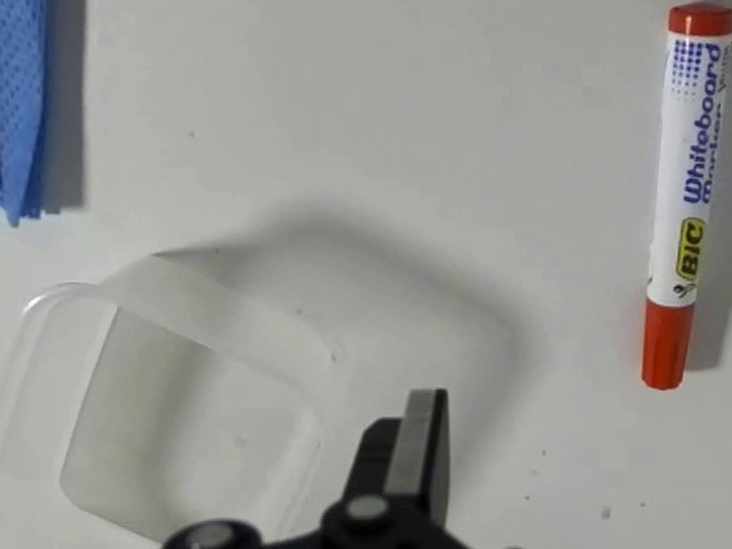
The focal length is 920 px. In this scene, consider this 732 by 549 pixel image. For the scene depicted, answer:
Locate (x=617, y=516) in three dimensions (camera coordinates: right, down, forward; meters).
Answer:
(0.106, 0.102, 0.374)

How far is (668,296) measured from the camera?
0.304 m

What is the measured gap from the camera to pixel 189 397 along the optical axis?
1.266ft

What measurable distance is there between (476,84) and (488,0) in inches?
1.06

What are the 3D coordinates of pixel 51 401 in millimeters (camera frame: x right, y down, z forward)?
(-125, 52, 399)

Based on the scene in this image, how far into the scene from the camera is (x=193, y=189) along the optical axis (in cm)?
34.3

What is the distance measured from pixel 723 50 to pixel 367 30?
112mm

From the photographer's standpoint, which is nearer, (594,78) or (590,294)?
(594,78)

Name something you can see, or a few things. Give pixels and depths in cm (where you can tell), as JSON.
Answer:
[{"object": "marker", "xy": [687, 199], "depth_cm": 28.6}, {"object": "bench", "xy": [420, 27], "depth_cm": 30.0}, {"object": "clear tub", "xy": [207, 430]}]

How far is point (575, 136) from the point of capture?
1.001 feet

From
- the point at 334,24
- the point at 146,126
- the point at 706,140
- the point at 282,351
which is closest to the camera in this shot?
the point at 706,140

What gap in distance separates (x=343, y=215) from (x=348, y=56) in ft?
0.186

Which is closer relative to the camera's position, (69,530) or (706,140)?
(706,140)

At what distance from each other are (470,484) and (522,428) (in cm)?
3.6

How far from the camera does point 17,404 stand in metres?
0.404

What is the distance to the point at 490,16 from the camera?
29.4 centimetres

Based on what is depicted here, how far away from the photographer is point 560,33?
0.956 ft

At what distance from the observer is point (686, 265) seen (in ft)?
0.971
